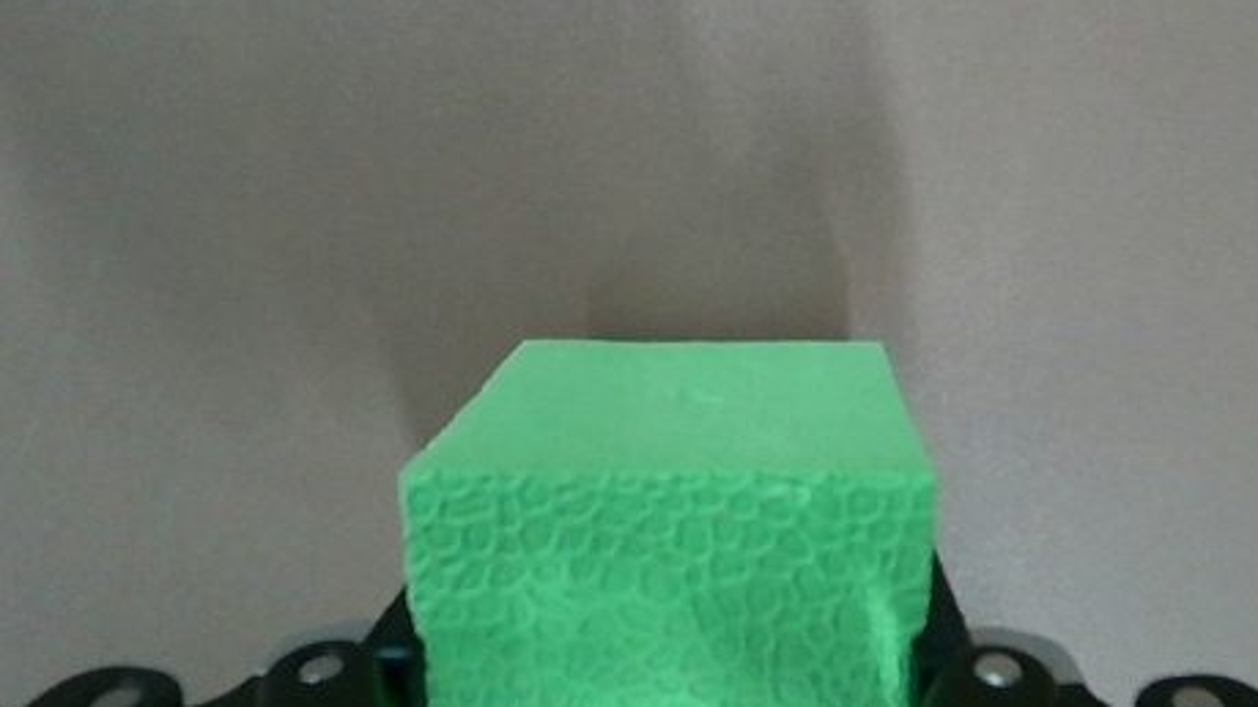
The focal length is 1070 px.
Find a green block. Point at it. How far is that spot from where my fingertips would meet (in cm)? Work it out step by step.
Where the fingertips would meet: pixel (687, 607), depth: about 16.4 cm
Green block: pixel (670, 543), depth: about 11.9 cm
Forward = object depth - fingertip depth = 11.9 - 16.4 = -4.5 cm
Right of the fingertips: about 0.1 cm
Down from the fingertips: about -2.4 cm
Total distance = sqrt(forward^2 + right^2 + down^2) = sqrt((-4.5)^2 + 0.1^2 + (-2.4)^2) = 5.1 cm
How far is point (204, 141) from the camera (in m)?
0.177
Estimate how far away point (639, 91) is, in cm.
18.1
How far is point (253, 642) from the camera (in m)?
0.189
